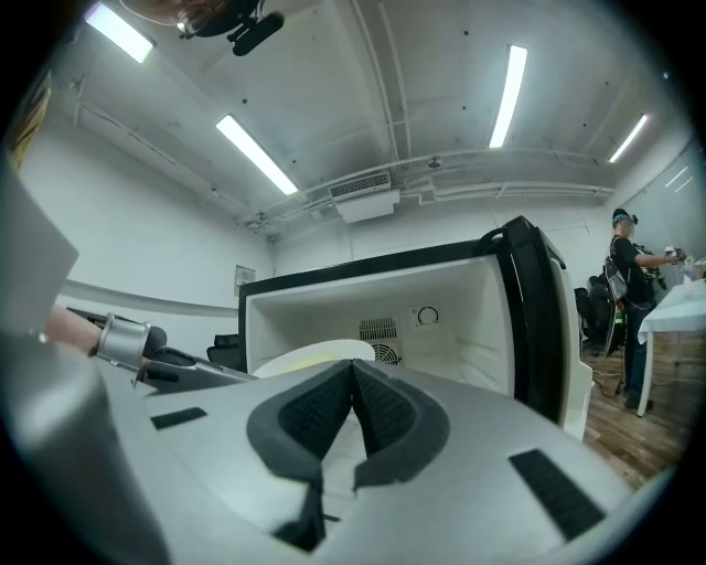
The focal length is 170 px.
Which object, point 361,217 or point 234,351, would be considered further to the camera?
point 361,217

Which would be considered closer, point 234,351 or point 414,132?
point 234,351

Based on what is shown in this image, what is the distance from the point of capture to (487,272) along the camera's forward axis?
0.539ft

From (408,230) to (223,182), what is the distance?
2.954 meters

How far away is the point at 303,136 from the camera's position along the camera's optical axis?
1.673 m

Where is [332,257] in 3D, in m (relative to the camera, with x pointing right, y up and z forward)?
(-0.369, 0.390, 2.895)

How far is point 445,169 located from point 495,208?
3.733ft

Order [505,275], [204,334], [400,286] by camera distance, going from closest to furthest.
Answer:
1. [505,275]
2. [400,286]
3. [204,334]

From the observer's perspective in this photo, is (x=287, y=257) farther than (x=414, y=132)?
Yes

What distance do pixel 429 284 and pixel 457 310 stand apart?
12.0 centimetres

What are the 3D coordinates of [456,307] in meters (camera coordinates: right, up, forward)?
(0.202, -0.054, 0.296)

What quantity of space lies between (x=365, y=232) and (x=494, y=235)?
109.10 inches

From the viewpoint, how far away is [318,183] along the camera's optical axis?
250.1 centimetres

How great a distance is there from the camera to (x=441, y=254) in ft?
0.580

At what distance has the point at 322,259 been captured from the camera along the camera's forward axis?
2946 millimetres

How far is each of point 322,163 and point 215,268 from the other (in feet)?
7.209

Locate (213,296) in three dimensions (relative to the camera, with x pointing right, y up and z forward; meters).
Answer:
(-1.974, -0.232, 1.939)

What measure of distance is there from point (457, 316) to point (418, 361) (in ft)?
0.424

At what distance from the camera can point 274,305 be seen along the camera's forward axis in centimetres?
27.1

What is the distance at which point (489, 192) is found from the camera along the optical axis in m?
1.888

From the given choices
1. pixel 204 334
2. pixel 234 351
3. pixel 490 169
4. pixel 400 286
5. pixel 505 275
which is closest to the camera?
pixel 505 275

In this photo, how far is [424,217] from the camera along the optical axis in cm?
254.4

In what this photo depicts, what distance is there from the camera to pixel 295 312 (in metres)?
0.346
